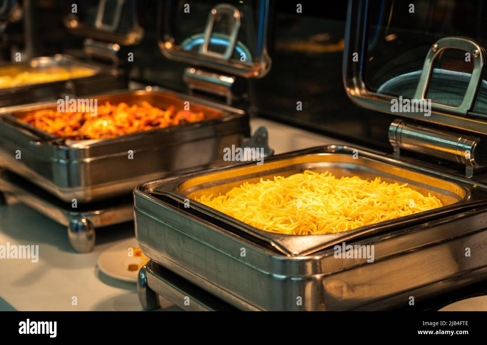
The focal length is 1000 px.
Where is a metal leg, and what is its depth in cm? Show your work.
Pixel: (146, 292)
Endpoints: (140, 268), (152, 310)
Apparent span = sqrt((152 - 140)^2 + (310 - 268)^2) = 44 px
Real span ≈ 6.5 cm
Depth = focal length * real span / apparent span = 1000 * 6.5 / 44 = 147.7 cm
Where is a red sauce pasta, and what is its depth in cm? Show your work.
Pixel: (110, 120)
Endpoints: (24, 120), (203, 116)
Apparent span = sqrt((203 - 24)^2 + (120 - 116)^2) = 179 px
Real span ≈ 35.8 cm
Depth = focal length * real span / apparent span = 1000 * 35.8 / 179 = 200.0 cm
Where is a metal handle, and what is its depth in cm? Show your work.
Pixel: (474, 78)
Endpoints: (442, 109), (463, 38)
Apparent span = sqrt((463 - 442)^2 + (109 - 38)^2) = 74 px
Real span ≈ 11.1 cm
Depth = focal length * real span / apparent span = 1000 * 11.1 / 74 = 150.0 cm
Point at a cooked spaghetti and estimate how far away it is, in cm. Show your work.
Pixel: (318, 203)
Endpoints: (197, 200), (441, 201)
Apparent span = sqrt((441 - 197)^2 + (201 - 200)^2) = 244 px
Real span ≈ 35.6 cm
Depth = focal length * real span / apparent span = 1000 * 35.6 / 244 = 145.9 cm
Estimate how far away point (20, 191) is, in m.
1.912
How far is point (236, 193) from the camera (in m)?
1.534
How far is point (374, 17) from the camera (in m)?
1.659
